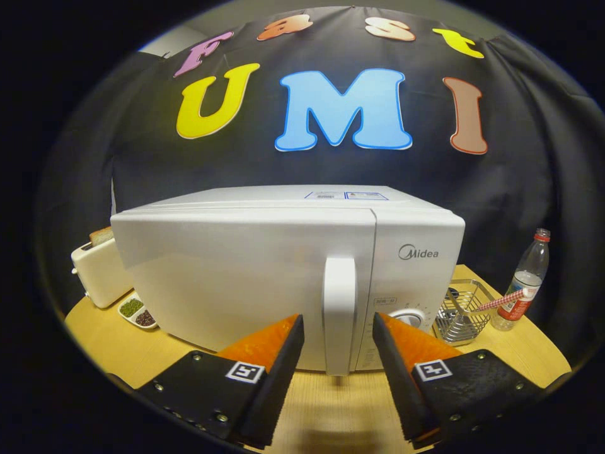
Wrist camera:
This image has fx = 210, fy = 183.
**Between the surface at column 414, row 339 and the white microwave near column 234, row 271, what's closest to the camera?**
the surface at column 414, row 339

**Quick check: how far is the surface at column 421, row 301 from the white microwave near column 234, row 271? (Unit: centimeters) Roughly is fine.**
15 centimeters

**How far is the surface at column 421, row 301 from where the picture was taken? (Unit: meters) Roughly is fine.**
0.13 meters

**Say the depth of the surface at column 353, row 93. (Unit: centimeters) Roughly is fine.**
41 centimeters

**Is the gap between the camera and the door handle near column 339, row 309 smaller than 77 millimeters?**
no

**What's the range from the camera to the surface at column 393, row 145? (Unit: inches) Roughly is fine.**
17 inches

